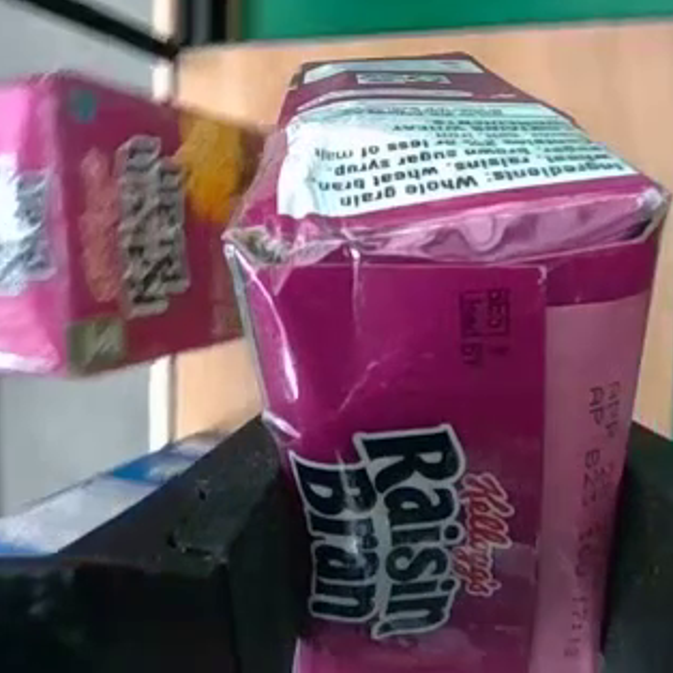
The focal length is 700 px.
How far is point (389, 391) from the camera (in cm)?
7.0
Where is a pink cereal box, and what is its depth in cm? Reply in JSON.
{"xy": [455, 331], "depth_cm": 6.8}
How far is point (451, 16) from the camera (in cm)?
28.6
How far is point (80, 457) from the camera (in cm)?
142.3
